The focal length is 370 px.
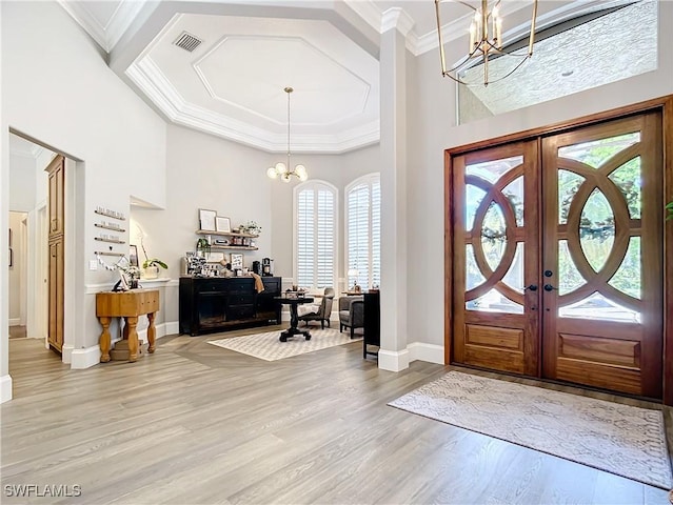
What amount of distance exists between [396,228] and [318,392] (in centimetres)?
195

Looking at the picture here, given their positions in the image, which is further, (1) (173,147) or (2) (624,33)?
(1) (173,147)

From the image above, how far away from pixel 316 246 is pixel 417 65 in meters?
4.43

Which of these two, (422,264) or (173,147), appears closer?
(422,264)

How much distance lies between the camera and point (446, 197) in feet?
14.1

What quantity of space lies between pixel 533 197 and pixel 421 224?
124cm

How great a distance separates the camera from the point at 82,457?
7.40 feet

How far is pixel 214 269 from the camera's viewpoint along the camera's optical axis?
6890 mm

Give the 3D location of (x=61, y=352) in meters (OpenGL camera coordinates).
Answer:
(-3.57, -1.31, -4.75)

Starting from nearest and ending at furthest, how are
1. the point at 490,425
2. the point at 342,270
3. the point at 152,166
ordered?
the point at 490,425
the point at 152,166
the point at 342,270

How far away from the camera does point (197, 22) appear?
431 cm

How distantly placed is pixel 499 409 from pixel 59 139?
503cm

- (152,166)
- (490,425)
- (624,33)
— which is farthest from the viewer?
(152,166)

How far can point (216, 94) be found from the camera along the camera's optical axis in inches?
243

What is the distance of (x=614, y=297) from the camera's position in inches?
131

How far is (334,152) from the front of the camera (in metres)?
8.10

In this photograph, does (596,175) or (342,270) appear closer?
(596,175)

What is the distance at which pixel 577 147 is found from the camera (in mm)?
3567

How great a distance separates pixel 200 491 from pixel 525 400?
2656 mm

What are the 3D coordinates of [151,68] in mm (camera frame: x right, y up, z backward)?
(-2677, 2654, -5285)

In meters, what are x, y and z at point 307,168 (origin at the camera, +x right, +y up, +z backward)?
(-0.66, 1.89, -8.24)

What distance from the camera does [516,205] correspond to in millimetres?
3931

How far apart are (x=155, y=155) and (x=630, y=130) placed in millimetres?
6372
